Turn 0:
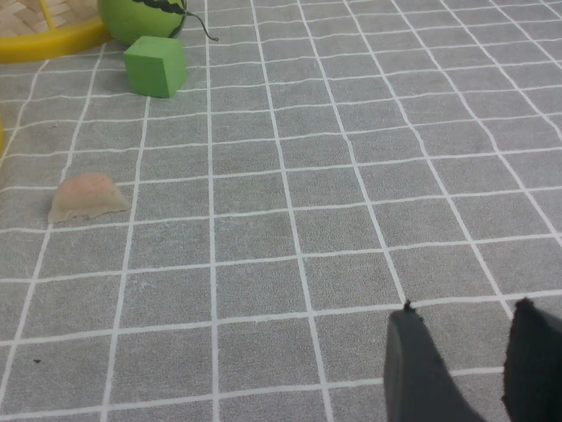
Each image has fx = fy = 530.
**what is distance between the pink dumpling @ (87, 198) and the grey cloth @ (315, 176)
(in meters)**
Around 0.144 m

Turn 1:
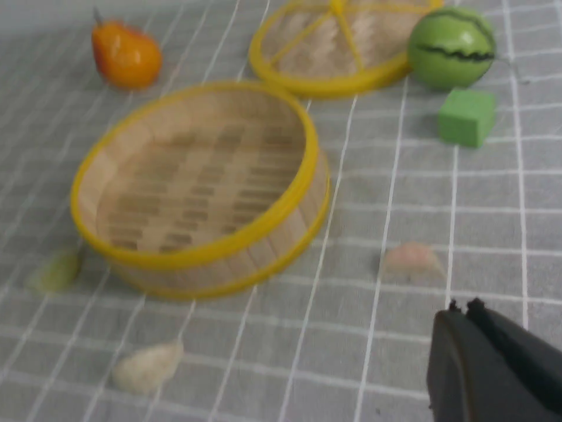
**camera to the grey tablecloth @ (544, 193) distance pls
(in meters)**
Around 0.406 m

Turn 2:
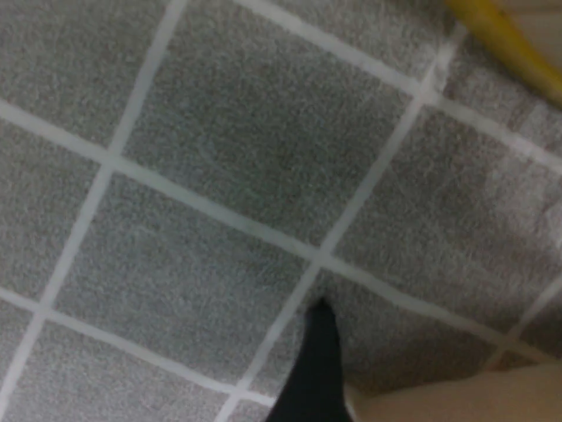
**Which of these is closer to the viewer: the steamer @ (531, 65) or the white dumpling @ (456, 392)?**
The steamer

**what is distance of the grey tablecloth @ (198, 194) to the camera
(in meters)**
Around 0.103 m

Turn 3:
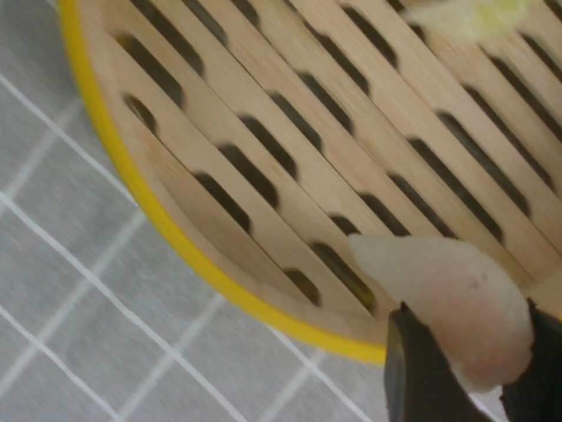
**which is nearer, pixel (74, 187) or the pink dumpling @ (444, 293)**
The pink dumpling @ (444, 293)

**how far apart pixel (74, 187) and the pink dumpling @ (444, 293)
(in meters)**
Around 0.175 m

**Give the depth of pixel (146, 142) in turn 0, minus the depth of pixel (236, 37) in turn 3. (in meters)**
0.170 m

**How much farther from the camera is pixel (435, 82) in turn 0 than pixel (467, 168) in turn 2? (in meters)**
0.323 m

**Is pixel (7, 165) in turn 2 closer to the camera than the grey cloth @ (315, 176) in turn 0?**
Yes

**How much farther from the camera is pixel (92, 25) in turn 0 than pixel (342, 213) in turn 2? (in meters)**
0.371 m

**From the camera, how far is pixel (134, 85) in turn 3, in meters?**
Around 0.196 m

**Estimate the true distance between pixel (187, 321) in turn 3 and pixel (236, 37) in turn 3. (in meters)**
Around 0.123 m

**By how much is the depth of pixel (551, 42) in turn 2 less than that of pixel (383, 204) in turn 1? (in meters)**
0.347 m

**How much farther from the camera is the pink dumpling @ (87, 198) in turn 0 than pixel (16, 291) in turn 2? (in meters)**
0.217 m

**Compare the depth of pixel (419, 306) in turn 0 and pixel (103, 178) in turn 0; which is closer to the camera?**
Pixel (419, 306) in turn 0

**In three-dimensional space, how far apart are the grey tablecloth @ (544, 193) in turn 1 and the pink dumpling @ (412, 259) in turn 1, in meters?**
Around 0.111 m

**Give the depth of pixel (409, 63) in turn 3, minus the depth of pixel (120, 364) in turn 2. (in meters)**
0.087 m

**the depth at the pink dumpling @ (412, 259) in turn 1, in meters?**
Around 0.395 m

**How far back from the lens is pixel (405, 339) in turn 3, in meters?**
Around 0.098 m

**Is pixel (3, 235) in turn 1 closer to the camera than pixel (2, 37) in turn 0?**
No

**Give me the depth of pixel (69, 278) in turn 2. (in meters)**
Around 0.109 m

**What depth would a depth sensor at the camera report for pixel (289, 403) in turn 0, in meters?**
Around 0.227 m

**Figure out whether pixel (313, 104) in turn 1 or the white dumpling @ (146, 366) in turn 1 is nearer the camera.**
The white dumpling @ (146, 366) in turn 1

